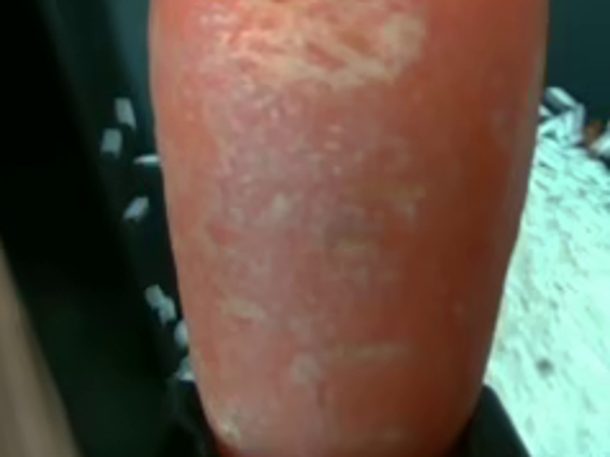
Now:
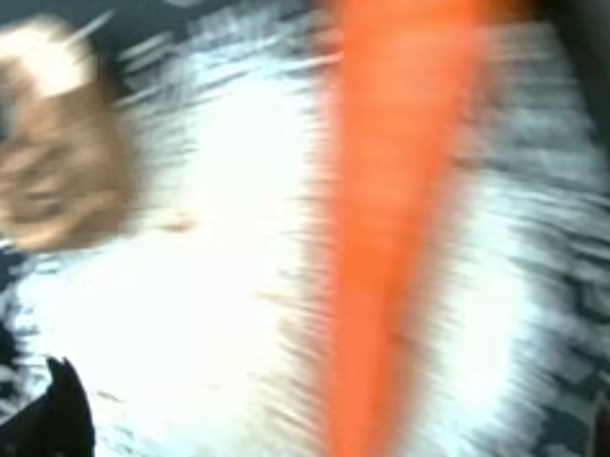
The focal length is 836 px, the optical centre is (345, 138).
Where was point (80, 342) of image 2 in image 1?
hidden
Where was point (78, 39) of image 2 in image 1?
hidden
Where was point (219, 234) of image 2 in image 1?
hidden
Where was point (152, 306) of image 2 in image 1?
hidden
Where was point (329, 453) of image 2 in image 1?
out of view
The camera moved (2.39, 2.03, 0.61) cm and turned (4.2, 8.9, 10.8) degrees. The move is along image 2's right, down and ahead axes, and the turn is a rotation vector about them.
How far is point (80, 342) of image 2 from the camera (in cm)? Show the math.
In image 1: hidden, so can't triangulate
Depth: about 21.0 cm
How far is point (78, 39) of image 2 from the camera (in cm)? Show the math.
In image 1: hidden, so can't triangulate
Depth: about 20.1 cm
